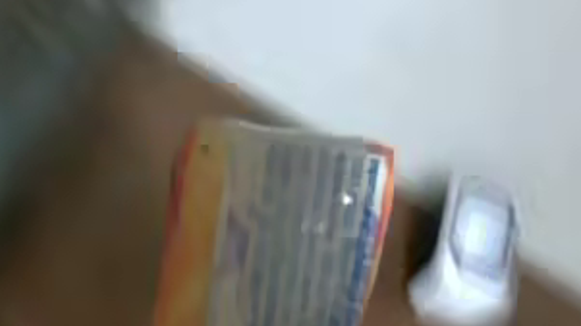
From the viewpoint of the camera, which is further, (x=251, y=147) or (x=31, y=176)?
(x=31, y=176)

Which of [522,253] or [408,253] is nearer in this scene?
[408,253]

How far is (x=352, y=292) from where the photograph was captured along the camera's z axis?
0.07 m

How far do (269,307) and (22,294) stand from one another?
1.435 ft

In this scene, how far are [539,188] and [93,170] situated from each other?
1.543 feet

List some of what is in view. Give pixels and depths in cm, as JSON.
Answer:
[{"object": "white scanner", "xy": [466, 259], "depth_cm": 62.1}, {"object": "orange-edged packet", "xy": [269, 311], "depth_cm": 7.3}]

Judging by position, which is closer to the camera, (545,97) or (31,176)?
(31,176)

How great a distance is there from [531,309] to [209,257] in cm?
73.6

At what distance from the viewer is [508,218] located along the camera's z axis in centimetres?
65.6

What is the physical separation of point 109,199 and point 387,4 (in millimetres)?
307

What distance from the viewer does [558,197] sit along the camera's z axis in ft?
2.31

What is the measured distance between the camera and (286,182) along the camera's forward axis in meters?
0.07

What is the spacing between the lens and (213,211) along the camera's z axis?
7.4 centimetres

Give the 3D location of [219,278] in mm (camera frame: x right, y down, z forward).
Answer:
(-9, 14, 73)

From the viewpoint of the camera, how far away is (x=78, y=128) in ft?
1.83

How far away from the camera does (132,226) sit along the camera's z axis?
0.53 metres

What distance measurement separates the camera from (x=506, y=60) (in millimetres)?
607

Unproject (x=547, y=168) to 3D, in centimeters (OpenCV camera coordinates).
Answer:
(26.8, 0.8, 68.2)
